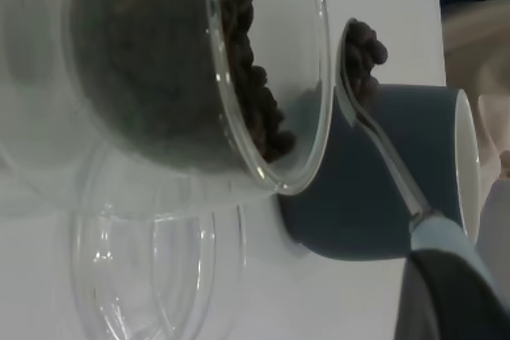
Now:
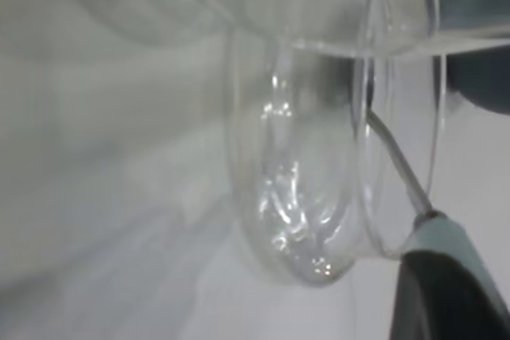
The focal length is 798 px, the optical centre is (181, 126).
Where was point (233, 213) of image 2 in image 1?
[83, 328]
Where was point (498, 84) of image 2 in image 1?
[322, 236]
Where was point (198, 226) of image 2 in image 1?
[54, 336]
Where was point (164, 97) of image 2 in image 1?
[27, 248]
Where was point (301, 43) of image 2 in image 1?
[140, 210]
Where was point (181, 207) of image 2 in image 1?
[40, 321]
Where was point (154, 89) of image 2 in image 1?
[20, 243]
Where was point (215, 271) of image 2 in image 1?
out of view
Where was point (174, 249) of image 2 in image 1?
out of view
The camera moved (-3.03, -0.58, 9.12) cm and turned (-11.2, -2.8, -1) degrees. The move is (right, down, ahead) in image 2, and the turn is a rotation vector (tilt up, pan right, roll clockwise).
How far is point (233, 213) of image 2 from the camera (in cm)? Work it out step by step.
Same point in image 1: (83, 328)
Lens distortion: small
Without the rotation = (83, 328) rotated by (11.2, 2.8, 1) degrees = (123, 166)
Parallax in x = 123 − 233 = -110 px
Pixels from centre = 123 − 181 = -58 px
Depth = (focal length × move right − pixels from centre × move ahead) ÷ parallax = (798 × (-3.03) − (-58) × 9.12) ÷ (-110) = (-2417.94 − (-528.96)) ÷ (-110) = -1888.98 ÷ (-110) = 17.2 cm
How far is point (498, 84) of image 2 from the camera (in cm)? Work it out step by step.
Same point in image 1: (322, 236)
Lens distortion: small
Without the rotation = (322, 236) rotated by (11.2, 2.8, 1) degrees = (361, 82)
Parallax in x = 361 − 498 = -137 px
Pixels from centre = 361 − 181 = 180 px
Depth = (focal length × move right − pixels from centre × move ahead) ÷ parallax = (798 × (-3.03) − 180 × 9.12) ÷ (-137) = (-2417.94 − 1641.6) ÷ (-137) = -4059.54 ÷ (-137) = 29.6 cm
